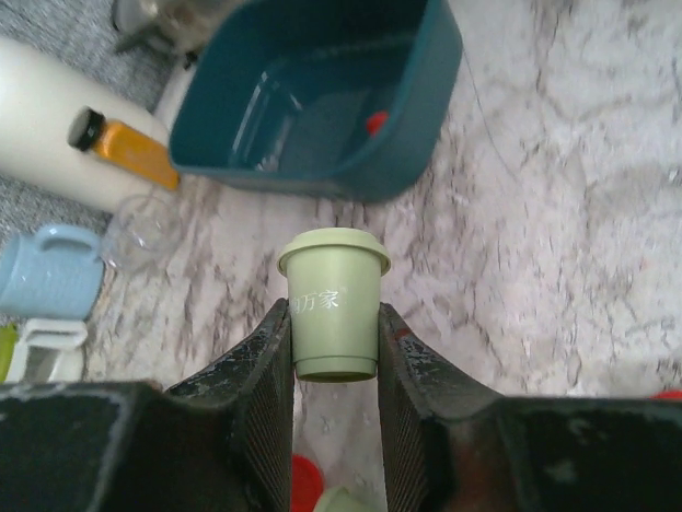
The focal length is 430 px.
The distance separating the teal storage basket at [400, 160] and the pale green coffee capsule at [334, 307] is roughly 152 mm.
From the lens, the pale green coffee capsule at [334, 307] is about 119 mm away.
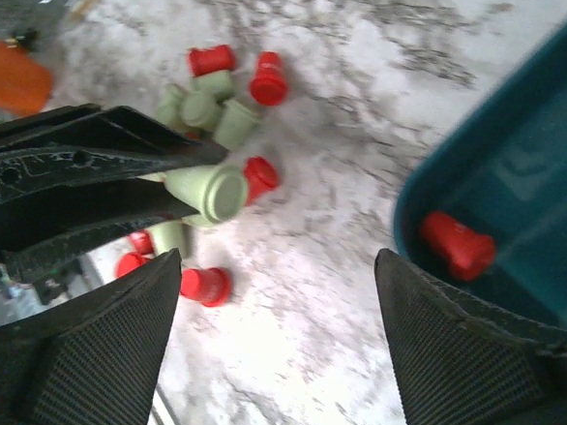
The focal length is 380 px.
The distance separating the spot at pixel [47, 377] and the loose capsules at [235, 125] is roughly 309 mm.
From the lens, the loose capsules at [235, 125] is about 353 mm away.
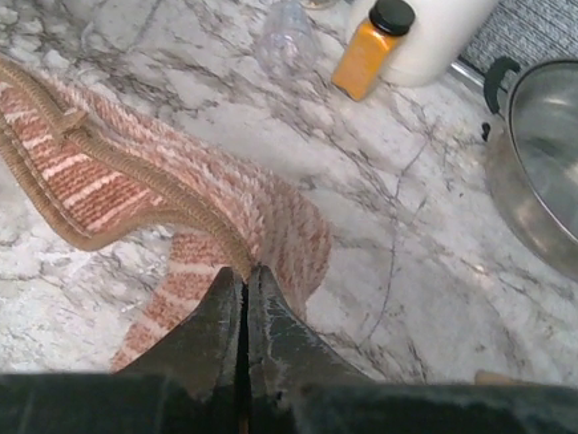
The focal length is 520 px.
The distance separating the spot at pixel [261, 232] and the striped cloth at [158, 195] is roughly 33 mm.
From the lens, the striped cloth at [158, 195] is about 155 mm away.
